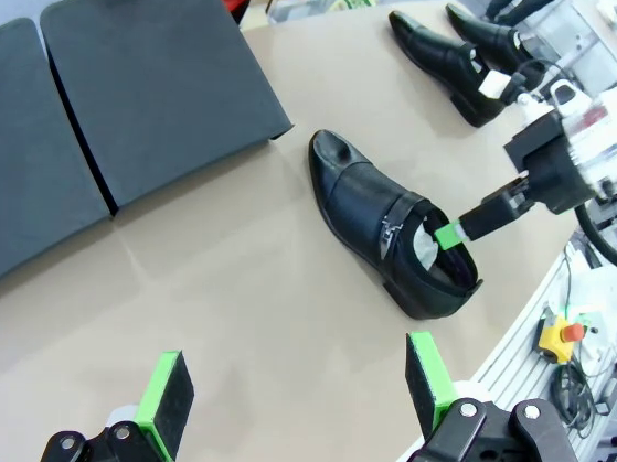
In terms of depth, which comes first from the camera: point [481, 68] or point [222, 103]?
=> point [222, 103]
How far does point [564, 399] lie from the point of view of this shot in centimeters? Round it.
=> 68
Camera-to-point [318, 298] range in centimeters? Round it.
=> 45
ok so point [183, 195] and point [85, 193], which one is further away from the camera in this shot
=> point [183, 195]
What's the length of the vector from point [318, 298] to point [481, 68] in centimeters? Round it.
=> 51
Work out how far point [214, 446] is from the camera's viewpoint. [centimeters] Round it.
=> 35
